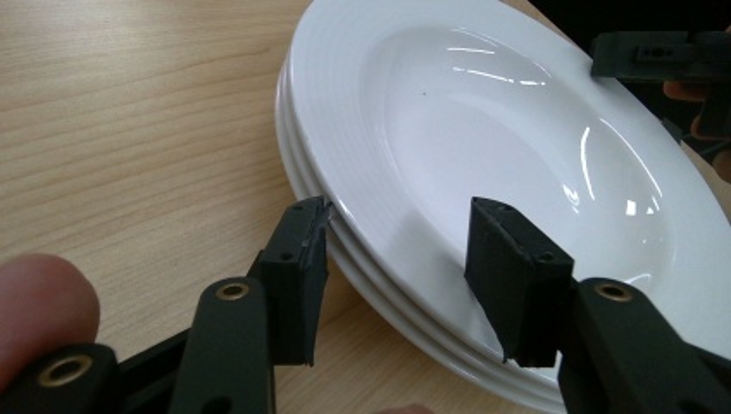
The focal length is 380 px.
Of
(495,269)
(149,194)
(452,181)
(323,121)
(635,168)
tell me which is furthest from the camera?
(635,168)

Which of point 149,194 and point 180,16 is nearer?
point 149,194

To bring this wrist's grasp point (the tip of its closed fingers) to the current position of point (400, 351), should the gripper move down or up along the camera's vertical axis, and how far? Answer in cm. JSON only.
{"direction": "down", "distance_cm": 4.7}

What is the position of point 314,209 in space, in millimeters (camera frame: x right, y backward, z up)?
(-12, -91, -1)

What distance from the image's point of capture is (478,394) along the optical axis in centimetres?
14.4

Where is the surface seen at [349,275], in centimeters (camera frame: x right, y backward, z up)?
(-0.4, -10.0, -1.8)

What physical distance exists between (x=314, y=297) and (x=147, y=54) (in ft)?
0.51

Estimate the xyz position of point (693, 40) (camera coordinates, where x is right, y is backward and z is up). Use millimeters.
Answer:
(175, -199, 89)

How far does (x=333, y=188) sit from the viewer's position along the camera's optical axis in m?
0.10

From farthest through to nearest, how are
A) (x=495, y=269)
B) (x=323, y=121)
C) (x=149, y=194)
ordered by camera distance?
(x=149, y=194)
(x=323, y=121)
(x=495, y=269)

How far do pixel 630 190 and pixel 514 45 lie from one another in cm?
10.2

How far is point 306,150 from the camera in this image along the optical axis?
0.10 m

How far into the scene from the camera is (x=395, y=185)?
0.380ft

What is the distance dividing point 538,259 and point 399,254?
0.04 metres

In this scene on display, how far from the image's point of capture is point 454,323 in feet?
0.30

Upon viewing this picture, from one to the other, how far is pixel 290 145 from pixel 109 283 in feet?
0.24

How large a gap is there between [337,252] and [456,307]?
0.110 ft

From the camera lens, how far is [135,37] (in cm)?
17.4

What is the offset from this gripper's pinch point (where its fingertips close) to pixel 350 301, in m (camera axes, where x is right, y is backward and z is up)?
(-0.015, -0.031, -0.029)

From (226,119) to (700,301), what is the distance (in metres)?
0.22

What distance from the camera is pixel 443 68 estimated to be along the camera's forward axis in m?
0.20

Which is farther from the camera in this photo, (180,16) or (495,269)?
(180,16)

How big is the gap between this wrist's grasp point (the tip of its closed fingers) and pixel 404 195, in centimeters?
1.1

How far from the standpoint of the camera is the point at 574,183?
20.7 cm

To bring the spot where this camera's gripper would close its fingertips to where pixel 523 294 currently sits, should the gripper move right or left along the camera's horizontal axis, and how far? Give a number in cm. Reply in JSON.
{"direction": "right", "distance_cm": 2.1}

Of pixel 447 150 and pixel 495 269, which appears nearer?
pixel 495 269

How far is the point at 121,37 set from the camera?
0.562ft
